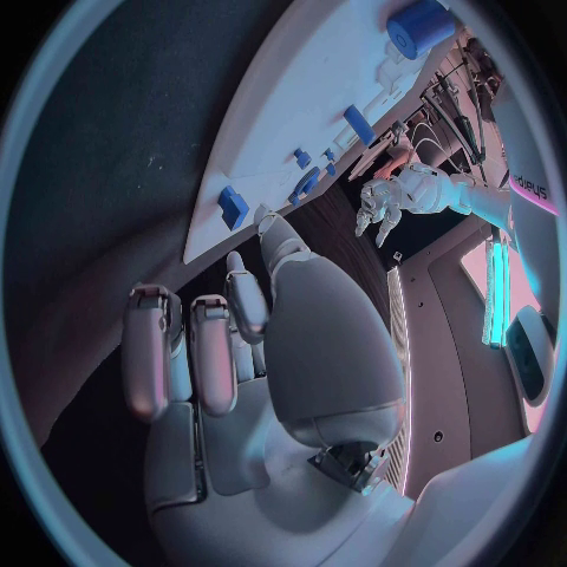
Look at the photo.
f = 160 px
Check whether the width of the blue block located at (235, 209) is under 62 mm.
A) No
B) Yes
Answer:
B) Yes
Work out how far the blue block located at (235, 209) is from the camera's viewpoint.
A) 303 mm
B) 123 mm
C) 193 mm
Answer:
B) 123 mm
